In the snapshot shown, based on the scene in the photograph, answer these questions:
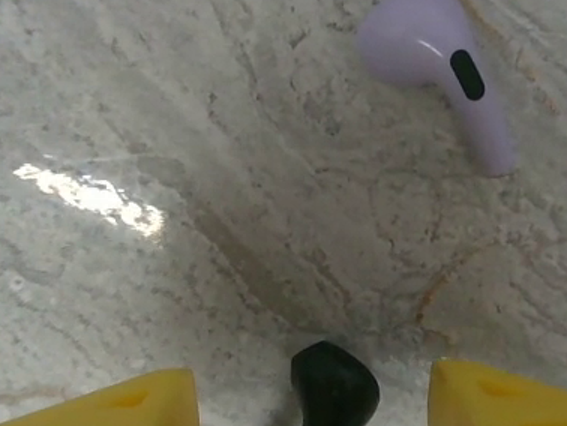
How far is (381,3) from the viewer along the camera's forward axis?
84 millimetres

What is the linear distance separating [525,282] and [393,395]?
0.03 meters

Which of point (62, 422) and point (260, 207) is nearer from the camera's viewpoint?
point (62, 422)

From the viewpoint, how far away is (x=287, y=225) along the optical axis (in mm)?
103

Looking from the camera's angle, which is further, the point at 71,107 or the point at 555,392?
the point at 71,107

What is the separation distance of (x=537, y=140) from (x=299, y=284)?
0.156ft

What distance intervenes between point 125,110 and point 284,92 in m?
0.03

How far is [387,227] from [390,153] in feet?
0.04

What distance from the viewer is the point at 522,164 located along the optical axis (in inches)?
3.74

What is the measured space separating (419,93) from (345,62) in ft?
0.04

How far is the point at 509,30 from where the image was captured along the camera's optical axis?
3.50 inches

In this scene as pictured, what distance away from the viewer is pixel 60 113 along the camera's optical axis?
0.10m

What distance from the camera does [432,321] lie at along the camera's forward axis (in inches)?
4.15

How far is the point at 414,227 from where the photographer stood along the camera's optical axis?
100mm

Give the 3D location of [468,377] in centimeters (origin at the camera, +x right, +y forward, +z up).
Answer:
(2.6, 8.4, -2.3)

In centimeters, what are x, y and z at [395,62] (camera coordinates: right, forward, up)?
(1.6, 8.4, 2.2)

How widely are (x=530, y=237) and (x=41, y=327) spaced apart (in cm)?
9.1

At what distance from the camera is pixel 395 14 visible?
0.268ft

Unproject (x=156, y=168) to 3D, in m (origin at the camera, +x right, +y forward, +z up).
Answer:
(-0.022, 0.103, 0.008)

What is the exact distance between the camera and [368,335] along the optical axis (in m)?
0.11
